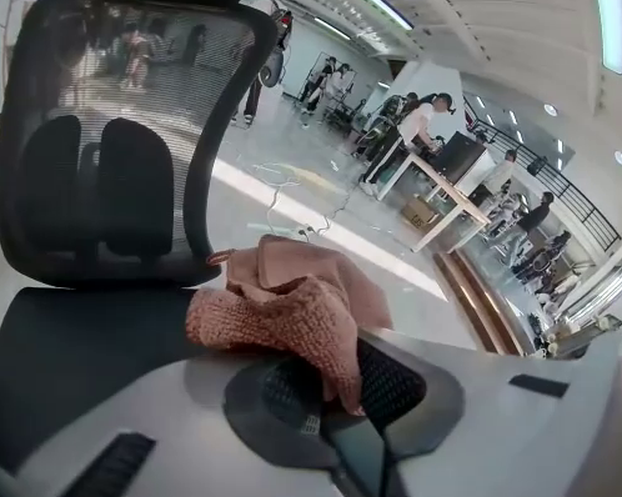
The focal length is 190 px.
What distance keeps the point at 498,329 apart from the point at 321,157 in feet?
10.042

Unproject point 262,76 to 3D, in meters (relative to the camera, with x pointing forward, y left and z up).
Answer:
(1.579, 0.583, 1.836)

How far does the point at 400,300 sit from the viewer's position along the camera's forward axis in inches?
50.57

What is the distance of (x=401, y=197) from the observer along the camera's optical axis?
2.875 metres

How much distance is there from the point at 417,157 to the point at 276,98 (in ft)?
7.109

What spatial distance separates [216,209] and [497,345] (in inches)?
107.40

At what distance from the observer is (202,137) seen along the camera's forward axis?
0.266 metres

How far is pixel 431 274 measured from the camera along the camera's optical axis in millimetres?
1713

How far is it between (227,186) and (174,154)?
1.147m

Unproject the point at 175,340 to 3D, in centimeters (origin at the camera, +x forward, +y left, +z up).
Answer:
(29.3, 24.6, -16.6)

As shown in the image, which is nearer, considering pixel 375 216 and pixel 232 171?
pixel 232 171

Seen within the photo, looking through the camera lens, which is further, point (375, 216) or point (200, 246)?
point (375, 216)

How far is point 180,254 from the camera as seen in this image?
331mm

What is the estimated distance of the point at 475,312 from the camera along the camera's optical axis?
57.48 inches

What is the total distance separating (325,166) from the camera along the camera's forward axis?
7.496ft

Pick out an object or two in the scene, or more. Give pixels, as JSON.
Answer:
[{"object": "cloth", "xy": [291, 309]}]

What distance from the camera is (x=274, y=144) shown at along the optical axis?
82.75 inches

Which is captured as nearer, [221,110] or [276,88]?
[221,110]
